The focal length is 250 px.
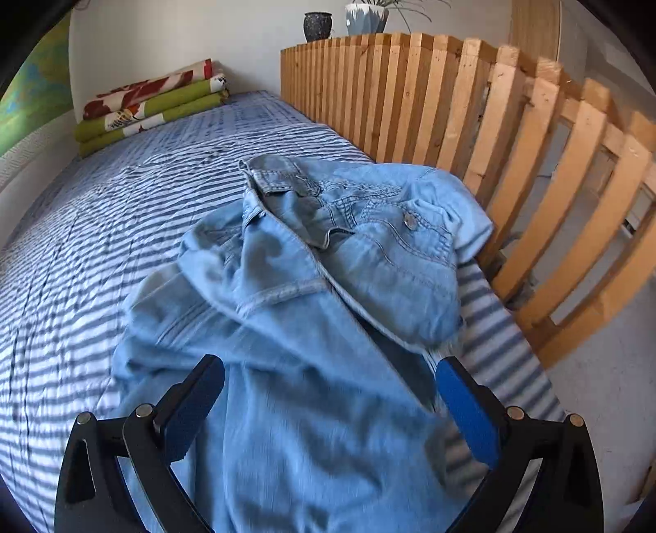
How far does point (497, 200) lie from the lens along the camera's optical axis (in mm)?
257

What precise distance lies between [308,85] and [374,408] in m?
0.949

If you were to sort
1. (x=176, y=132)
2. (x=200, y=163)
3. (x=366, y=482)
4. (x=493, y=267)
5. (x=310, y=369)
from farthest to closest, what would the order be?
(x=176, y=132) > (x=200, y=163) > (x=493, y=267) > (x=310, y=369) > (x=366, y=482)

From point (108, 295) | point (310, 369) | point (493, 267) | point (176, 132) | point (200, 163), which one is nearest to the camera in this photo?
point (310, 369)

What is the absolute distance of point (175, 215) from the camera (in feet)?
1.055

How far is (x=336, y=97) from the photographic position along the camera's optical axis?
0.565m

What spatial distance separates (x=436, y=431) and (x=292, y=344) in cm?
12.0

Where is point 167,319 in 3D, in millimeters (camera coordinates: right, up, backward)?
(-122, -29, -165)

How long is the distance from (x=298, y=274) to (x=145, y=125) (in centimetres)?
122.2

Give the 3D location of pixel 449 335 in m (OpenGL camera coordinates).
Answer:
(0.102, -0.045, -0.192)

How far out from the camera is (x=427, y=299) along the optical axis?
0.667ft

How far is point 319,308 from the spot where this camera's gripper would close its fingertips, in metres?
0.051

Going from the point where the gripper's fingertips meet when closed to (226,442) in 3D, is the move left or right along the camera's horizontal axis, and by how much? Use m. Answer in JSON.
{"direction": "left", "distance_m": 0.067}

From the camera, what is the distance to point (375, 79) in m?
0.389

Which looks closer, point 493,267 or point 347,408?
point 347,408

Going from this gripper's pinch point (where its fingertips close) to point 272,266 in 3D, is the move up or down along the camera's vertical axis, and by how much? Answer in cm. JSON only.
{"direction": "up", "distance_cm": 4.8}

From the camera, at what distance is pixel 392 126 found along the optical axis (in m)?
0.408

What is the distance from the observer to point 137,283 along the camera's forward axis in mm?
237

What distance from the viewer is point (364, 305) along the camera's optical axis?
0.187 m

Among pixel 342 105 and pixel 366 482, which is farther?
pixel 342 105

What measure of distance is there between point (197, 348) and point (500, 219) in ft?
1.152

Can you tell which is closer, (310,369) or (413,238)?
(310,369)

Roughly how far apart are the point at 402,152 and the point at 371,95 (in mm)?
167

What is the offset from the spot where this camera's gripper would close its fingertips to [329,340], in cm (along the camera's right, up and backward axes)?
(0.0, -0.2, -3.8)

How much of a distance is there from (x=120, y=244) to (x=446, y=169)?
0.499 m

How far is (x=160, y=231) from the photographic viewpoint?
298 millimetres

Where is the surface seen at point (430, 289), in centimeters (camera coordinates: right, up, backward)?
(9.0, -0.7, -21.2)
